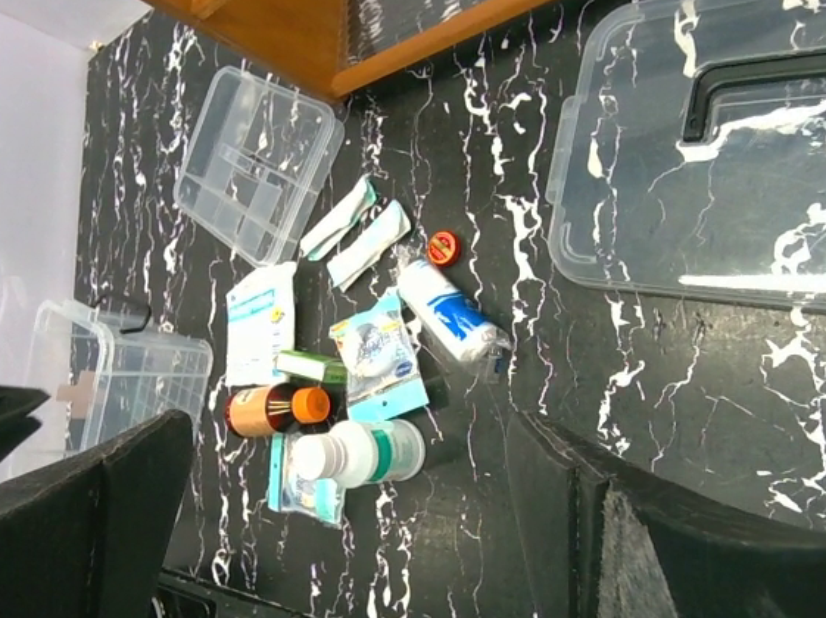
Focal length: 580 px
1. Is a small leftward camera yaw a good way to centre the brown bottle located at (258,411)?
yes
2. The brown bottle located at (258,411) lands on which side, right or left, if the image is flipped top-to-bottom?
left
